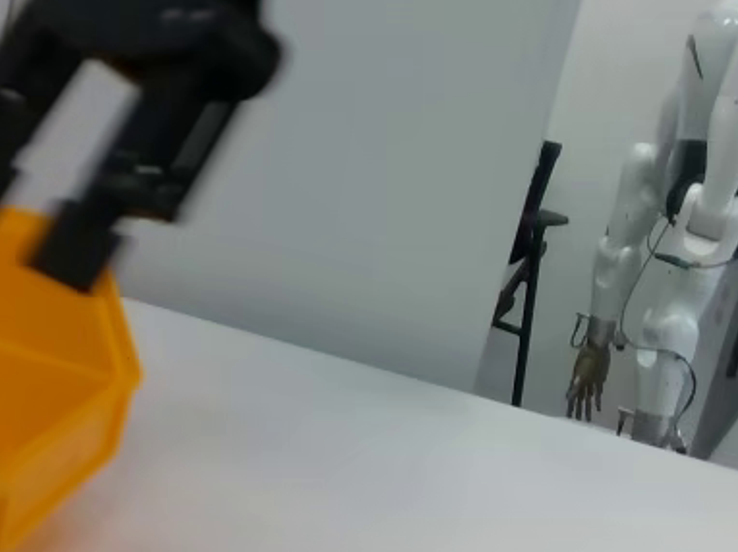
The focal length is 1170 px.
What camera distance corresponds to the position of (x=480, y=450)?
0.728 metres

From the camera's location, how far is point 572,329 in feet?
9.016

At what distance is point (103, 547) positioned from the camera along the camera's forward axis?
508 mm

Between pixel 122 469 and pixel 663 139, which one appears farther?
pixel 663 139

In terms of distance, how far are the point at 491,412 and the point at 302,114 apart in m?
0.256

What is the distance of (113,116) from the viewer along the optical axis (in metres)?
0.882

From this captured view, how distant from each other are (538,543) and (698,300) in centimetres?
135.7

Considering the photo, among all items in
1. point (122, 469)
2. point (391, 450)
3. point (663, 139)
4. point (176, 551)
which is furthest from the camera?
point (663, 139)

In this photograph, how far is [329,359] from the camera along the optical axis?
82.8 centimetres

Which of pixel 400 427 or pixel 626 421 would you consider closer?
pixel 400 427

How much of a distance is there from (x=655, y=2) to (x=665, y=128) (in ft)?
1.663

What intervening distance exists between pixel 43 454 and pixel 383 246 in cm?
45.8

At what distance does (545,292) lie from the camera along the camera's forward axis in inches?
108.75

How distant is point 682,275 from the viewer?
1.894 metres

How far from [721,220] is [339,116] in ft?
3.782

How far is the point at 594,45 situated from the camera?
2620 mm

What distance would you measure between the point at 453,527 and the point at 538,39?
37.7cm

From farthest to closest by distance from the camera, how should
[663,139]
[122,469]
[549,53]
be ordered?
[663,139] → [549,53] → [122,469]

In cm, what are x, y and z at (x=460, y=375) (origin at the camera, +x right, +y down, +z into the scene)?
(6.9, 7.5, 89.0)

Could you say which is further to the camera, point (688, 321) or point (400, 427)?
point (688, 321)

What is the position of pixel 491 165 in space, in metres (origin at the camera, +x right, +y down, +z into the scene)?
(0.089, -0.081, 0.852)

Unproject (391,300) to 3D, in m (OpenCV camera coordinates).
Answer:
(0.017, 0.018, 0.884)

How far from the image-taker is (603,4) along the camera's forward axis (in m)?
2.596
